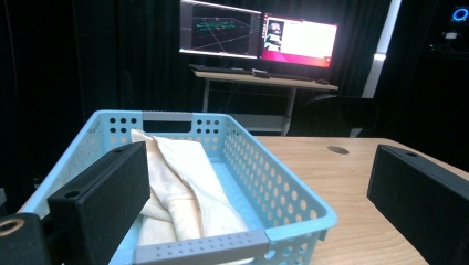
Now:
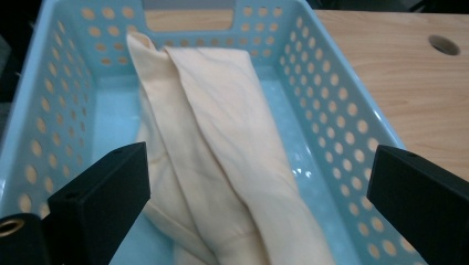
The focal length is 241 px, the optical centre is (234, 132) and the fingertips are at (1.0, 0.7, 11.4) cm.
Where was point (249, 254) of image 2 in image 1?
[189, 206]
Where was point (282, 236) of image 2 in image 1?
[210, 202]
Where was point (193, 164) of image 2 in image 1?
[161, 178]
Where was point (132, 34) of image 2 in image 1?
[134, 129]
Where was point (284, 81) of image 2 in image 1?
[228, 163]
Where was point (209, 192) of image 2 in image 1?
[168, 186]
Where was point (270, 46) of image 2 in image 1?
[216, 143]
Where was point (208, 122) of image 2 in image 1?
[173, 161]
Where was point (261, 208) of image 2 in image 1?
[198, 188]
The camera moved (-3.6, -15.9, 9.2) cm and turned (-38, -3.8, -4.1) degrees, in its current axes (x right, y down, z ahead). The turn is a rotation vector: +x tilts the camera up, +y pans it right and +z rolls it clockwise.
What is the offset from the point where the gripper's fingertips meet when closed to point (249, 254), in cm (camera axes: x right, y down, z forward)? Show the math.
In image 1: (189, 206)
Lens distortion: small
Without the rotation = (189, 206) rotated by (38, 3.8, 4.1) degrees = (206, 37)
Parallax in y = 37 - 254 = -217 px
Pixels from centre = 37 - 132 = -95 px
Depth = (focal length * move down - pixels from centre * move ahead) / parallax = (241 * (-15.9) - (-95) * 9.2) / (-217) = (-3831.9 - (-874)) / (-217) = -2957.9 / (-217) = 13.6 cm
Right of the camera = (x - centre x) * depth / focal length = (249 - 234) * 13.6 / 241 = 0.8 cm
Down from the camera = (y - centre y) * depth / focal length = (254 - 132) * 13.6 / 241 = 6.9 cm
Offset = (right, down, depth) - fingertips = (0.8, 6.9, 13.6) - (1.0, 0.7, 11.4) = (-0.2, 6.2, 2.2) cm
Would closing now pinch that exact spot? no
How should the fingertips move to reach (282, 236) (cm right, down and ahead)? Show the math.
In image 1: (210, 202)
Lens distortion: small
Without the rotation = (210, 202) rotated by (38, 3.8, 4.1) degrees = (227, 34)
Parallax in y = 34 - 236 = -202 px
Pixels from centre = 34 - 132 = -98 px
Depth = (focal length * move down - pixels from centre * move ahead) / parallax = (241 * (-15.9) - (-98) * 9.2) / (-202) = (-3831.9 - (-901.6)) / (-202) = -2930.3 / (-202) = 14.5 cm
Right of the camera = (x - centre x) * depth / focal length = (282 - 234) * 14.5 / 241 = 2.9 cm
Down from the camera = (y - centre y) * depth / focal length = (236 - 132) * 14.5 / 241 = 6.3 cm
Offset = (right, down, depth) - fingertips = (2.9, 6.3, 14.5) - (1.0, 0.7, 11.4) = (1.9, 5.6, 3.1) cm
Would closing now pinch that exact spot? no
